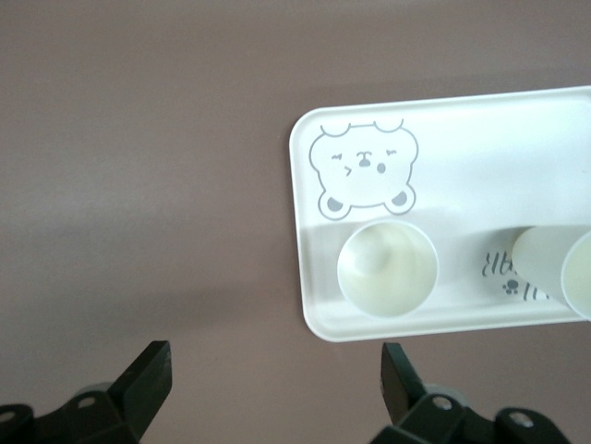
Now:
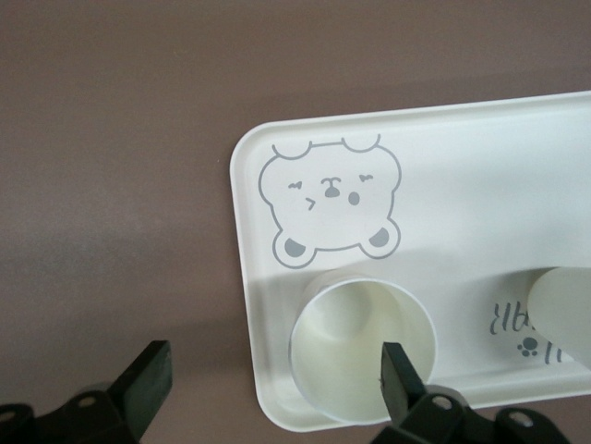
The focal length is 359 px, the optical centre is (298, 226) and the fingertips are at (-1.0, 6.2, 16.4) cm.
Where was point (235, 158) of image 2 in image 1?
[293, 135]
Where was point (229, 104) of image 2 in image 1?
[288, 93]
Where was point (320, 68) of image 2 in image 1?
[359, 66]
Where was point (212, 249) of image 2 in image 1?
[273, 204]
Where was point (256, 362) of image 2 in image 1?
[303, 289]
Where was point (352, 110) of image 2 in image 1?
[383, 99]
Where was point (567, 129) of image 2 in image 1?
[553, 117]
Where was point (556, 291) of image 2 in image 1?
[532, 243]
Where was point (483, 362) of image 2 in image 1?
[475, 297]
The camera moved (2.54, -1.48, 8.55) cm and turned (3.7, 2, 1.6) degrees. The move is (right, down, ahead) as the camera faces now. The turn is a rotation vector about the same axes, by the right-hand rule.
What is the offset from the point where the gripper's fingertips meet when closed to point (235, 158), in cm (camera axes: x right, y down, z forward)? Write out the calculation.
In image 1: (293, 135)
Lens distortion: small
With the camera's turn undone = (293, 135) rotated by (-3.7, -2, -1.6) degrees = (278, 160)
Parallax in x = 278 - 235 = 43 px
Pixels from centre = 278 - 298 = -20 px
Depth = (focal length * move right - pixels from centre * move ahead) / parallax = (359 * 2.54 - (-20) * 8.55) / 43 = (911.86 - (-171)) / 43 = 1082.86 / 43 = 25.2 cm
Right of the camera = (x - centre x) * depth / focal length = (235 - 298) * 25.2 / 359 = -4.4 cm
Down from the camera = (y - centre y) * depth / focal length = (158 - 226) * 25.2 / 359 = -4.8 cm
From the fingertips = (right, down, depth) - fingertips = (-4.4, -4.8, 25.2) - (-1.0, 6.2, 16.4) = (-3.4, -11.0, 8.8) cm
Between the fingers? no
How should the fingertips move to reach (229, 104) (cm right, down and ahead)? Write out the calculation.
In image 1: (288, 93)
Lens distortion: small
With the camera's turn undone = (288, 93) rotated by (-3.7, -2, -1.6) degrees = (272, 119)
Parallax in x = 272 - 229 = 43 px
Pixels from centre = 272 - 298 = -26 px
Depth = (focal length * move right - pixels from centre * move ahead) / parallax = (359 * 2.54 - (-26) * 8.55) / 43 = (911.86 - (-222.3)) / 43 = 1134.16 / 43 = 26.4 cm
Right of the camera = (x - centre x) * depth / focal length = (229 - 298) * 26.4 / 359 = -5.1 cm
Down from the camera = (y - centre y) * depth / focal length = (104 - 226) * 26.4 / 359 = -9.0 cm
From the fingertips = (right, down, depth) - fingertips = (-5.1, -9.0, 26.4) - (-1.0, 6.2, 16.4) = (-4.1, -15.2, 10.0) cm
Between the fingers? no
